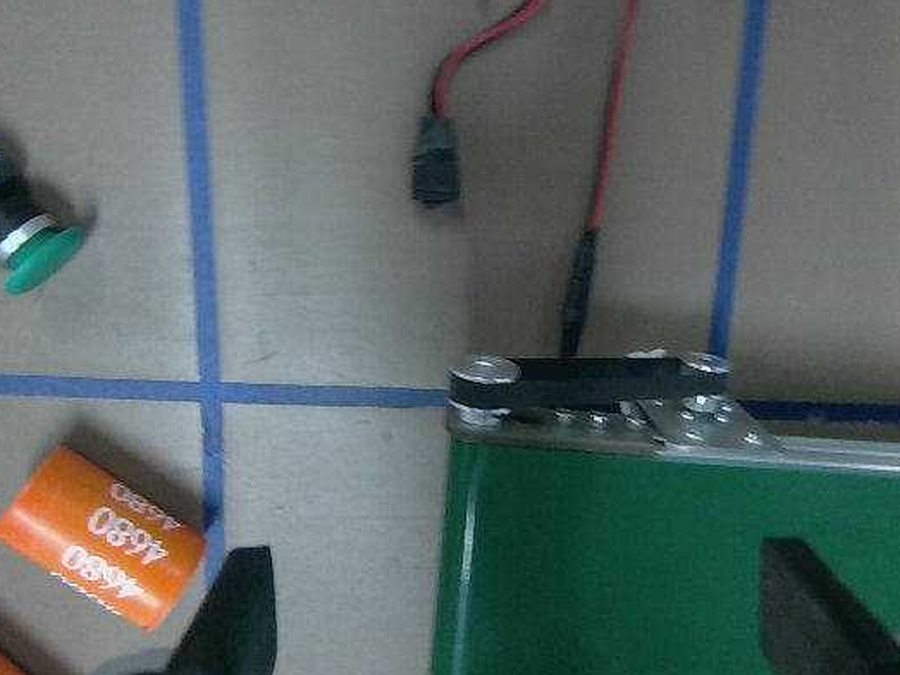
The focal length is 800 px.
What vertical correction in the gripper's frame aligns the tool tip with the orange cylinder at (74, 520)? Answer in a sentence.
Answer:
The up/down move of the end effector in its own frame that lines it up with the orange cylinder at (74, 520) is 6.9 cm down.
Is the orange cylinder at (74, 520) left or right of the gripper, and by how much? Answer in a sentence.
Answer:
Compared with the fingertips, the orange cylinder at (74, 520) sits off to the side by 17.5 cm to the left.
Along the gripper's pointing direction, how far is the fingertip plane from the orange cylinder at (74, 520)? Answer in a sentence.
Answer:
The along-axis distance from the fingertips to the orange cylinder at (74, 520) works out to 17.5 cm.
